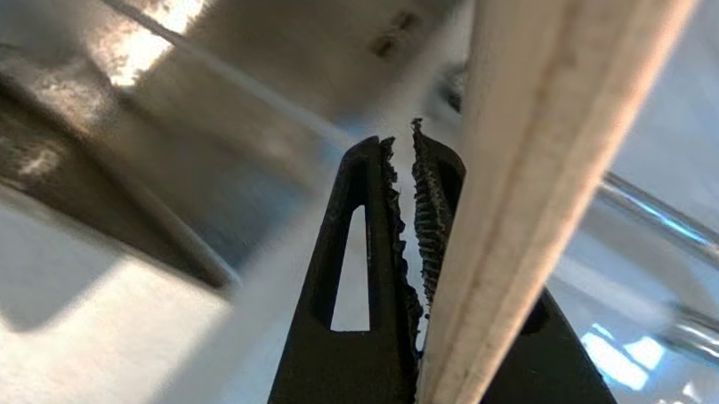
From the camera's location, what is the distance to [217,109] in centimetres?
48.7

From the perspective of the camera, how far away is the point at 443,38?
0.48m

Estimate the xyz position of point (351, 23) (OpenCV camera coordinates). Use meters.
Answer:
(-0.009, -0.156, 0.496)

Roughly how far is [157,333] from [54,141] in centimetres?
20.8

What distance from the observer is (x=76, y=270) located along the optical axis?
25.7 cm

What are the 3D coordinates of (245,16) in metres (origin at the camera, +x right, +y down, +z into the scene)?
(-0.104, -0.167, 0.509)

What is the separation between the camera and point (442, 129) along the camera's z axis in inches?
18.33

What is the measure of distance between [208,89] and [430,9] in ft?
0.67

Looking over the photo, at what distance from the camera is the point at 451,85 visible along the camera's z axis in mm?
472

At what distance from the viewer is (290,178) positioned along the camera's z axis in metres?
0.46

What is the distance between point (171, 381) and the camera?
0.39m

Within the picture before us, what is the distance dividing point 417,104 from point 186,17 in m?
0.22

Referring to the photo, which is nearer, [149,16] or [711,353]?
[711,353]

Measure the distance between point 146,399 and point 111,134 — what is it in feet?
0.76

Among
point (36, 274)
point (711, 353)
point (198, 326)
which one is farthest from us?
point (198, 326)

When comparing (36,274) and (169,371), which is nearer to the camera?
(36,274)

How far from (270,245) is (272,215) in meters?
0.02

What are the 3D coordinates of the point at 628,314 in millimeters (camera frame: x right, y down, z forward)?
(219, 92, 477)

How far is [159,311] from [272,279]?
11.3 cm

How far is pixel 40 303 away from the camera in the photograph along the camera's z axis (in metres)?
0.25

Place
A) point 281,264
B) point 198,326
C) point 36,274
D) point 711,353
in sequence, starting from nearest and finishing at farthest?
point 36,274, point 711,353, point 198,326, point 281,264

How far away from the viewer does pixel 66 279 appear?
10.06 inches

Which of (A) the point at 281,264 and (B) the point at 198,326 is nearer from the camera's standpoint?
(B) the point at 198,326
